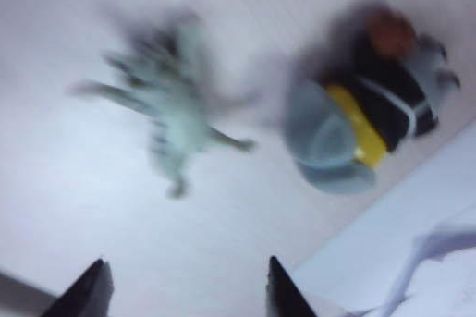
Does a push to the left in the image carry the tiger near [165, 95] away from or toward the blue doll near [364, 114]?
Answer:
away from
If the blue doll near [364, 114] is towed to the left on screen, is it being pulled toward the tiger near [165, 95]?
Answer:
yes
